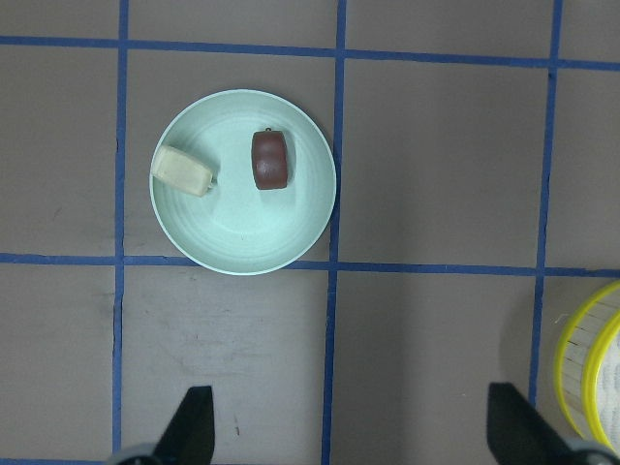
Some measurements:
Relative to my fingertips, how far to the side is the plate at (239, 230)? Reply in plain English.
The left/right displacement of the plate at (239, 230) relative to the tool tip is 3.8in to the left.

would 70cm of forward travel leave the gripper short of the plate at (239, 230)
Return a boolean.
False

